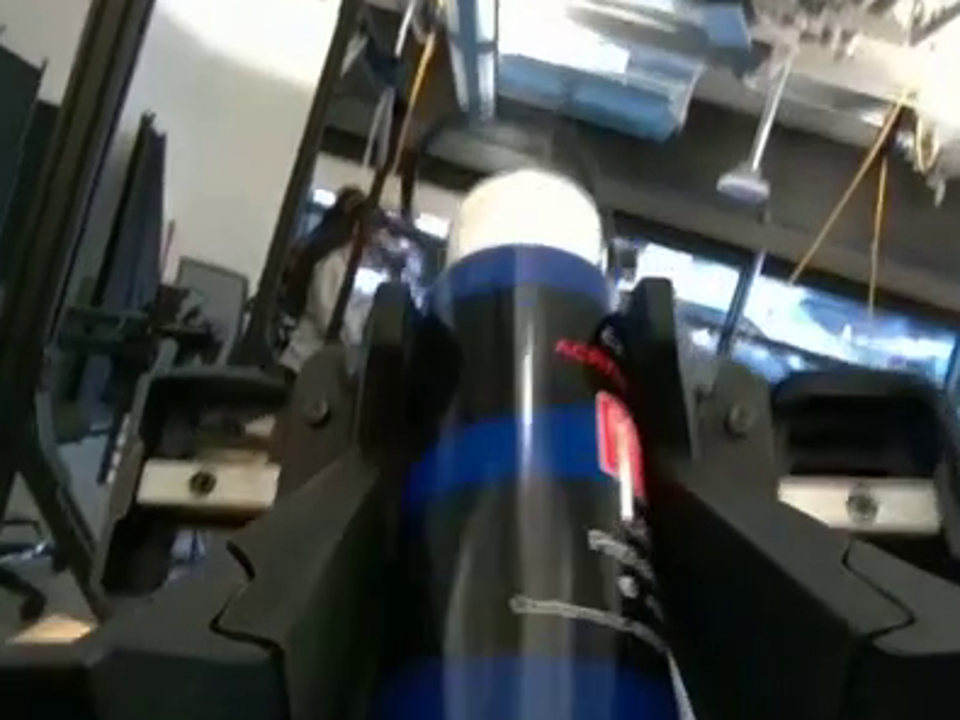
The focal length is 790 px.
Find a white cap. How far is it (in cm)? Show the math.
Location: (526, 207)
Edge pixels: (458, 215), (599, 219)
Span in the image = sqrt((599 - 458)**2 + (219 - 215)**2) = 141 px
True span ~ 2.2 cm
Depth = focal length * true span / span in the image = 790 * 2.2 / 141 = 12.3 cm
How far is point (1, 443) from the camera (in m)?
0.61
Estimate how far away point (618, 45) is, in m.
3.83
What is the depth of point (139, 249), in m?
3.51
